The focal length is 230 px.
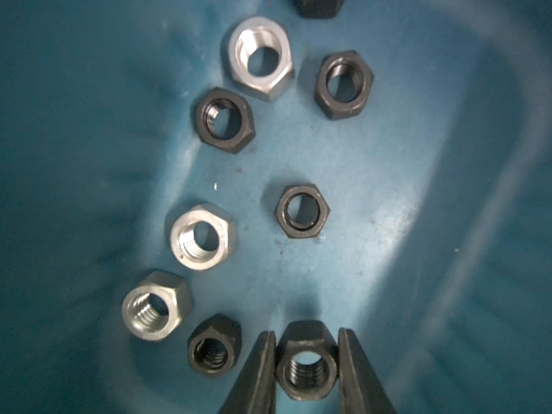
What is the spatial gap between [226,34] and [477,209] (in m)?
0.13

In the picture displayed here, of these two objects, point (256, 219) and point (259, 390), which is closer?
point (259, 390)

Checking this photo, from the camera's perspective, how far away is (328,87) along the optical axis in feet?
0.31

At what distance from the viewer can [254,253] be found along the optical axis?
0.10m

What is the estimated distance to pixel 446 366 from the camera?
10.6 centimetres

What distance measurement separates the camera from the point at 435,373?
4.26 inches

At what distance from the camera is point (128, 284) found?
0.11 m

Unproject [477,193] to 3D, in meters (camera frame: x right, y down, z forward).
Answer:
(0.091, -0.006, 0.096)

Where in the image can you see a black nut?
(306, 365)

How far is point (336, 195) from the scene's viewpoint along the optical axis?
0.326 ft

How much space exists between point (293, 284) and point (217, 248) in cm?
3.8

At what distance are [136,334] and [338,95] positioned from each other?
0.430 ft

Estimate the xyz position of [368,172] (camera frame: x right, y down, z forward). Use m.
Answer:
(0.041, -0.014, 0.097)

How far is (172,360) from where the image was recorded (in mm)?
115

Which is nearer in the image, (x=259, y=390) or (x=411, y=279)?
(x=259, y=390)

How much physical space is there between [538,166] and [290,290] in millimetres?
124

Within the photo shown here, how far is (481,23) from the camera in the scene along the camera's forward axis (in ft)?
0.28
